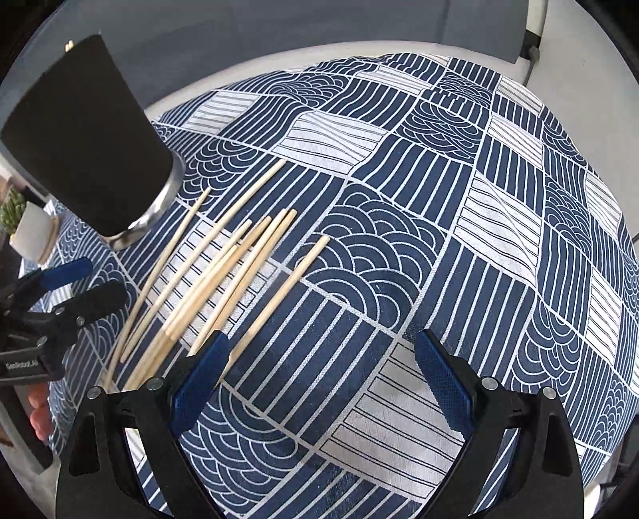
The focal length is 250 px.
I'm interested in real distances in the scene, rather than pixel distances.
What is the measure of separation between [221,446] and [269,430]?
0.109 ft

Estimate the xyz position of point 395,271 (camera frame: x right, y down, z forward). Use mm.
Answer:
(44, 3, 135)

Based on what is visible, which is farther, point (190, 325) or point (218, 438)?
point (190, 325)

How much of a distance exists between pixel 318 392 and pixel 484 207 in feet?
0.543

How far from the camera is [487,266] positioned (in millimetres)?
130

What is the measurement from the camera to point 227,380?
0.121 metres

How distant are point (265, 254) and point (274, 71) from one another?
0.289m

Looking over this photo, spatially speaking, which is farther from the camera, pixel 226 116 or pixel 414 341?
pixel 226 116

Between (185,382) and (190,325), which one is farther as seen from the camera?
(190,325)

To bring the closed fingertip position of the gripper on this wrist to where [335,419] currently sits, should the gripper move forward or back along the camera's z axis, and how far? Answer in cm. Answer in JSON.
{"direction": "back", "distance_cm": 2.1}

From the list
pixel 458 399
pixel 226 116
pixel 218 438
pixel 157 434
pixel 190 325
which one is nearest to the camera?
pixel 157 434

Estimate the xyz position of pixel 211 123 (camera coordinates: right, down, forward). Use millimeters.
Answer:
(-119, -157, 219)

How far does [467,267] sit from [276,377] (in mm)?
128

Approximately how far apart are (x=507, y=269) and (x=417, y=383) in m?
0.095

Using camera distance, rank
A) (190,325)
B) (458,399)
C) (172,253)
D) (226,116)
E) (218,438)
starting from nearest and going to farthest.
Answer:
1. (458,399)
2. (218,438)
3. (190,325)
4. (172,253)
5. (226,116)

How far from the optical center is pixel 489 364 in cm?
10.7

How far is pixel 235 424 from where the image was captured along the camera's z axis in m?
0.110

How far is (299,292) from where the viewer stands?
0.137 m

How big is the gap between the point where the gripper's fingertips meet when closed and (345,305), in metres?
0.020

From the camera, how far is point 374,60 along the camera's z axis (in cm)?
24.4

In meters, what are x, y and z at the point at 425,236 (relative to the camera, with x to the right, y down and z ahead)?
(0.066, -0.018, 0.141)

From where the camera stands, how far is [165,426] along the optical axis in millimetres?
48

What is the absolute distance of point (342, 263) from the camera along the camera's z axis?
141 millimetres

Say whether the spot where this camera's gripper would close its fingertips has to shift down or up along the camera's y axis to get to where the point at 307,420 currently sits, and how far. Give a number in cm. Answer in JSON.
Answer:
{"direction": "down", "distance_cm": 4.4}

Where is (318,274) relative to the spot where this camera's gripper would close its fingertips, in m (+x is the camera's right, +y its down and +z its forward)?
(-0.001, -0.031, 0.010)

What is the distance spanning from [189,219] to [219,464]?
0.170m

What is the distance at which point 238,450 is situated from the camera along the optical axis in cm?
10.4
